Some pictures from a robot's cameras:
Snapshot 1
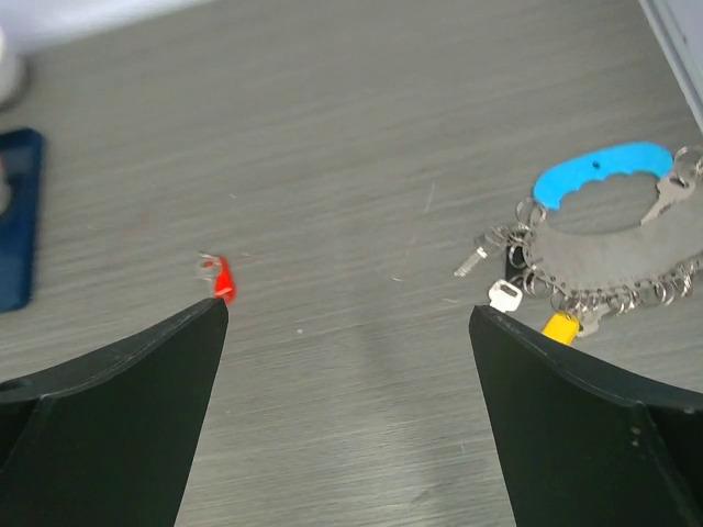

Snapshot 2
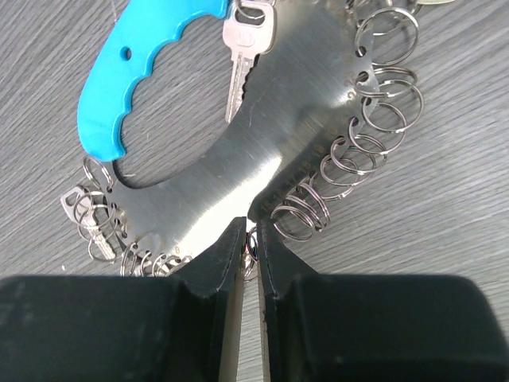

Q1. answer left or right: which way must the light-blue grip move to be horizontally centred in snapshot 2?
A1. Right

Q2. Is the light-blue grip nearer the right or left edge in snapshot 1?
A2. Right

